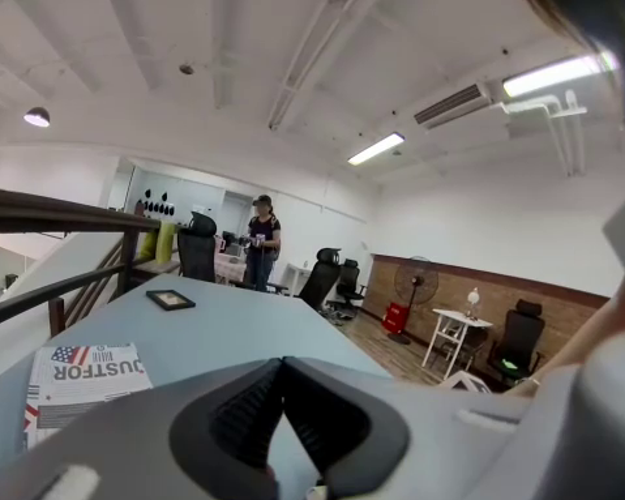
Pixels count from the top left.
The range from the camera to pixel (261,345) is 47 cm.
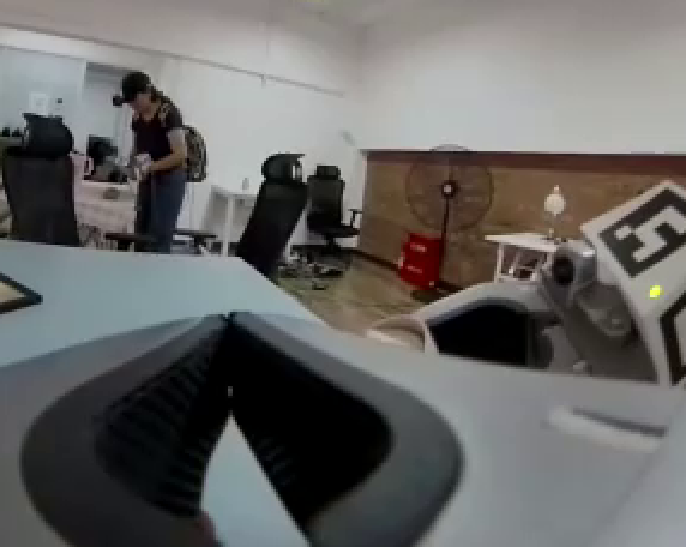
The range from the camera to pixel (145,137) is 181 cm.
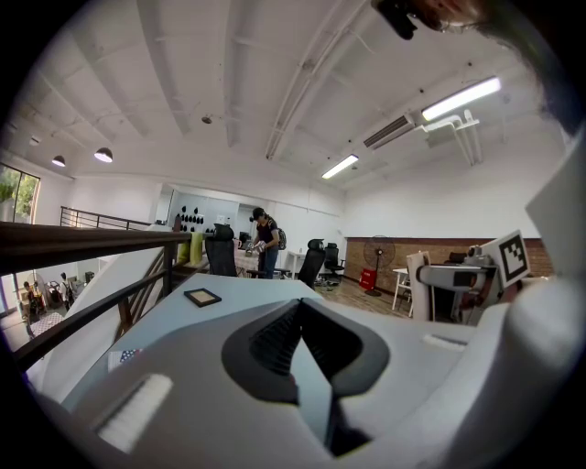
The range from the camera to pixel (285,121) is 226 cm.
